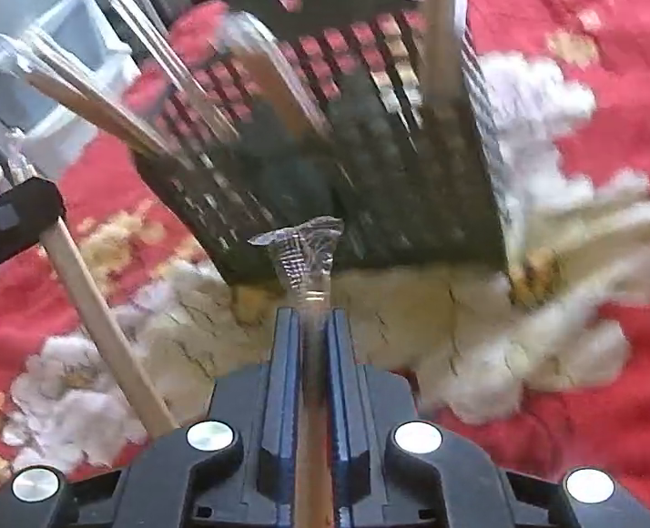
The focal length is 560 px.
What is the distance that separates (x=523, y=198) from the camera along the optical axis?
0.962 ft

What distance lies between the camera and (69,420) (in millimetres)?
315

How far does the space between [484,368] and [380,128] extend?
11.4cm

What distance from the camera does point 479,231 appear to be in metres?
0.259

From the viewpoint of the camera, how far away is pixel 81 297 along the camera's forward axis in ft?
0.597

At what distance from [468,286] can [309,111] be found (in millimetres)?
114

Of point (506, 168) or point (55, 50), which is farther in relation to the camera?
point (506, 168)

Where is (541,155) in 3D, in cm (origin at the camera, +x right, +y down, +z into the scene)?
(12.7, -6.1, 30.6)

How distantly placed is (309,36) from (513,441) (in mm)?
220

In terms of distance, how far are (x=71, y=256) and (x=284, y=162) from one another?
11.0cm

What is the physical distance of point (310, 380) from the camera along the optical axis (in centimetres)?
12.2

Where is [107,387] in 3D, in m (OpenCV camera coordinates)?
(-0.135, 0.081, 0.329)

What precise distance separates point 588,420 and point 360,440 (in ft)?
0.512

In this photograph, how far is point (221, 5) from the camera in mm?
712

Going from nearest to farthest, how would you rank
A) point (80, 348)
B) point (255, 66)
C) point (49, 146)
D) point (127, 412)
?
1. point (255, 66)
2. point (127, 412)
3. point (80, 348)
4. point (49, 146)

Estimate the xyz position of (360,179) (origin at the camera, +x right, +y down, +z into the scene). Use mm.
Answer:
(16, -38, 252)

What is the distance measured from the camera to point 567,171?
0.944 feet

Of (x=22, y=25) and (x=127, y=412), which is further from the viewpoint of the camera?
(x=22, y=25)

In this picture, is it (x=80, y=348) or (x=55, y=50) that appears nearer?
(x=55, y=50)

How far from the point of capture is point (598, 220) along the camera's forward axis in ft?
0.829

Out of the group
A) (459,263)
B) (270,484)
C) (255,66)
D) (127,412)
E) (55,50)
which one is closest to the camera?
(270,484)

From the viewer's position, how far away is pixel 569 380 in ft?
0.720

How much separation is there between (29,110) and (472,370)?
3.126 feet
